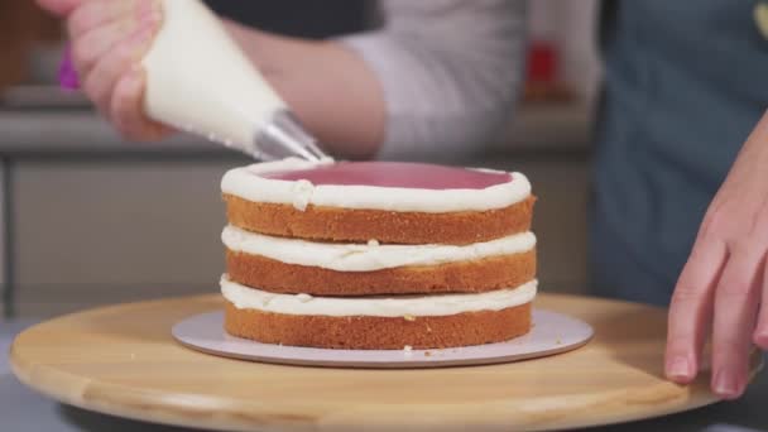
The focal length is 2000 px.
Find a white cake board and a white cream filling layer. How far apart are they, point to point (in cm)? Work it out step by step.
White cake board: at (518, 348), depth: about 98.7 cm
White cream filling layer: at (375, 303), depth: about 99.1 cm
Gap in the image plane: about 7.4 cm
Depth gap = 99.1 - 98.7 = 0.4 cm
Total distance = sqrt(gap in the image plane^2 + depth gap^2) = sqrt(7.4^2 + 0.4^2) = 7.4 cm
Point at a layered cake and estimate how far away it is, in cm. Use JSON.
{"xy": [378, 255], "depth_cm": 98.2}
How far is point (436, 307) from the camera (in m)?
0.999
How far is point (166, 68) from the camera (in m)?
1.168
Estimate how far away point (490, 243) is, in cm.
101.3
